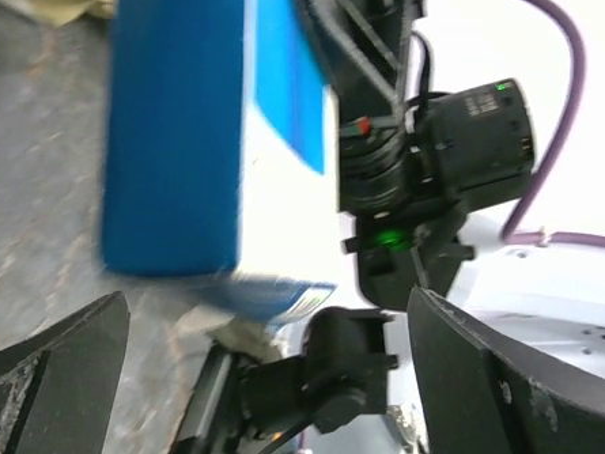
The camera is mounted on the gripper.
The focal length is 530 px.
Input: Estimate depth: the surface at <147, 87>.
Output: 11.6 cm.
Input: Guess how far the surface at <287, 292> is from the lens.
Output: 15.6 cm.
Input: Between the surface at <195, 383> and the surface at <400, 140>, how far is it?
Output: 27.6 cm.
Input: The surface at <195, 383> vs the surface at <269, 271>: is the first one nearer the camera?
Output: No.
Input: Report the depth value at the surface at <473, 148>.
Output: 30.5 cm.
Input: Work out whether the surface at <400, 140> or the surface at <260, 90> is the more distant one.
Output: The surface at <400, 140>.
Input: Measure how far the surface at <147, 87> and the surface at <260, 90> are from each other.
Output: 3.1 cm.
